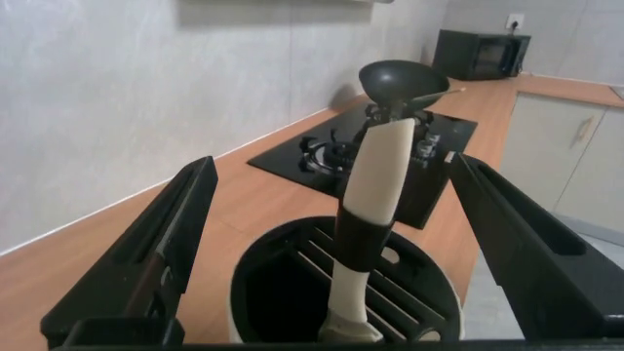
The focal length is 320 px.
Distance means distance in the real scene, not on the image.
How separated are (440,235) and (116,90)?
2.032 ft

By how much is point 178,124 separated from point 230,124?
154mm

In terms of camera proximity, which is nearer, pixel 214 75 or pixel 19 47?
pixel 19 47

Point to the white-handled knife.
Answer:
(376, 185)

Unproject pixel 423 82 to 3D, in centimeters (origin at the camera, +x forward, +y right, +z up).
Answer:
(105.2, 37.3, 32.1)

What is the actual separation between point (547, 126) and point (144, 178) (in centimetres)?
189.2

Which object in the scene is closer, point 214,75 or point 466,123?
point 214,75

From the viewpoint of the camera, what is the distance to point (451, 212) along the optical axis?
59.5cm

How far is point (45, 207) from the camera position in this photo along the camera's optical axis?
1.714 ft

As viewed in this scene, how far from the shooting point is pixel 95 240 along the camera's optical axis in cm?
50.5

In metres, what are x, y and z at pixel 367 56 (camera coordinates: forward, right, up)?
(1.279, 0.225, 0.496)

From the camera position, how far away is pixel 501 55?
1657 millimetres

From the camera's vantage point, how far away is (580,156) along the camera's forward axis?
163.9cm

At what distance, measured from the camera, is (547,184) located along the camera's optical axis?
1.780 meters

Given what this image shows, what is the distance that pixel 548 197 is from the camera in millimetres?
1805

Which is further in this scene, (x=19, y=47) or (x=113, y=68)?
(x=113, y=68)

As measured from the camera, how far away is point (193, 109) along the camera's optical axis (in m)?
0.718

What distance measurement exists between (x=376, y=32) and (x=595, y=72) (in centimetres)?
130.9
